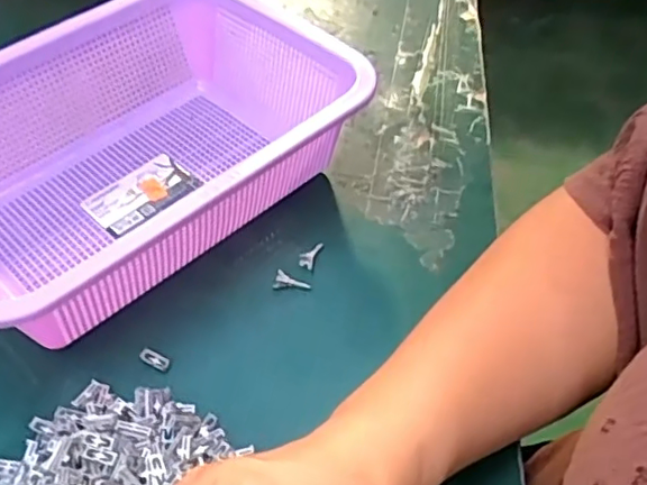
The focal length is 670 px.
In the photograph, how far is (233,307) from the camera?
0.376m

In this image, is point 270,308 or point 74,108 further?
point 74,108

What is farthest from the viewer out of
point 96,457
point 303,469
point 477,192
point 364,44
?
point 364,44

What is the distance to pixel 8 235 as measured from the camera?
0.415 meters

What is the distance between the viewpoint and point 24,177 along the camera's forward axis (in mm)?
438

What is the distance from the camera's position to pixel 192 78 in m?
0.495

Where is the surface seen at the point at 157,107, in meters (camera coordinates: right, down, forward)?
(-0.122, -0.099, 0.492)

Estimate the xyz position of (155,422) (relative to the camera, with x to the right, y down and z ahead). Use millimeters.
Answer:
(-83, 89, 321)

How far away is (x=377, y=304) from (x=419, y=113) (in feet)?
0.568

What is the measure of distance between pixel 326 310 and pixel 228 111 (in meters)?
0.200

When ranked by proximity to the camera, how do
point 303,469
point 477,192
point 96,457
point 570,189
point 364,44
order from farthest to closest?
point 364,44 > point 477,192 > point 570,189 > point 96,457 > point 303,469

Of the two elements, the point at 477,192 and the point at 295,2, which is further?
the point at 295,2

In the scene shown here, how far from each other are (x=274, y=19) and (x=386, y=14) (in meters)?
0.171

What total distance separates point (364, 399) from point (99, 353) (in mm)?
159

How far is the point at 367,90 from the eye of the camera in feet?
1.250

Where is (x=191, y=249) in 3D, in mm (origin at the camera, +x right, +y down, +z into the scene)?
(-76, 4, 381)

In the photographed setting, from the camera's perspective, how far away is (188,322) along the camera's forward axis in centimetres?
36.5

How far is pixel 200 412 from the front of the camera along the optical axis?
1.073ft

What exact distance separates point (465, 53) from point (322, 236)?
22.7 centimetres

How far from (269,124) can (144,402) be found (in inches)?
9.12

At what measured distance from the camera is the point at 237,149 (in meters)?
0.469

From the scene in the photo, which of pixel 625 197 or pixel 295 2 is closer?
pixel 625 197

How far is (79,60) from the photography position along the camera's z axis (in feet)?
1.492
